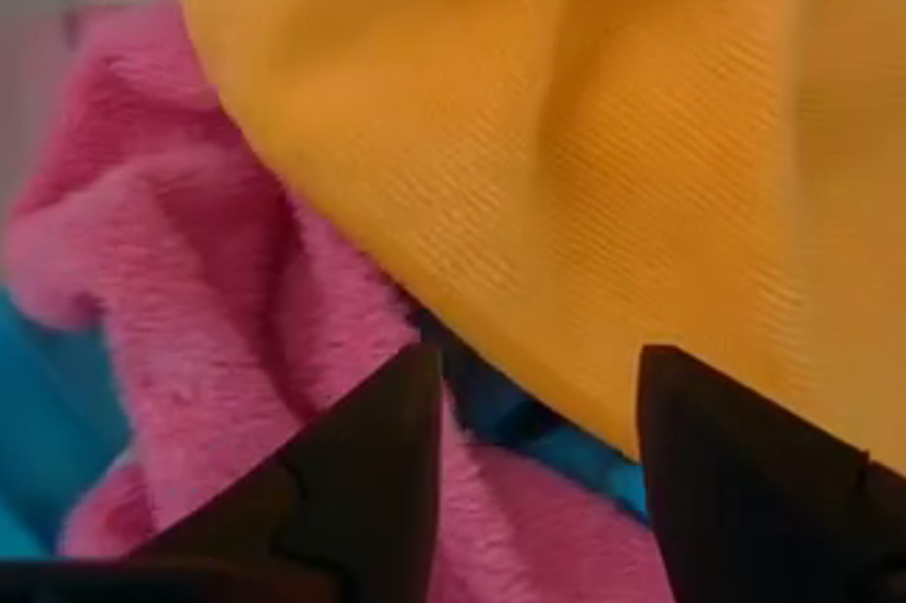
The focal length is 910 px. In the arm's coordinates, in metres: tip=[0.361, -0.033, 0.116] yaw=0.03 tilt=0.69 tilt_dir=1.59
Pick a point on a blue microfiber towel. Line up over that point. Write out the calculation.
Blue microfiber towel: pixel (12, 427)
Going straight down, the gripper lands at: (522, 458)
Error right in the image ≈ -0.112 m
Error up in the image ≈ 0.008 m
Image right, in the arm's axes = (cos(yaw), sin(yaw)) = (cos(0.03), sin(0.03)) = (1.000, 0.030)
Image up, in the arm's axes = (-sin(yaw), cos(yaw)) = (-0.030, 1.000)
Move = error right * image right + error up * image up = -0.112 * (1.000, 0.030) + 0.008 * (-0.030, 1.000) = (-0.112, 0.005) m
Target = tip + move = (0.361, -0.033) + (-0.112, 0.005) = (0.249, -0.028) m
Length of the move = sqrt((-0.112)^2 + 0.005^2) = 0.112 m
Already lined up (within 0.02 m)? 0.112 >= 0.02, so no
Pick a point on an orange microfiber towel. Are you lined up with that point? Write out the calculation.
Orange microfiber towel: pixel (694, 15)
Going straight down, the gripper lands at: (522, 458)
Error right in the image ≈ 0.030 m
Error up in the image ≈ 0.075 m
Image right, in the arm's axes = (cos(yaw), sin(yaw)) = (cos(0.03), sin(0.03)) = (1.000, 0.030)
Image up, in the arm's axes = (-sin(yaw), cos(yaw)) = (-0.030, 1.000)
Move = error right * image right + error up * image up = 0.030 * (1.000, 0.030) + 0.075 * (-0.030, 1.000) = (0.028, 0.076) m
Target = tip + move = (0.361, -0.033) + (0.028, 0.076) = (0.389, 0.043) m
Length of the move = sqrt(0.028^2 + 0.076^2) = 0.081 m
Lined up (within 0.02 m)? 0.081 >= 0.02, so no
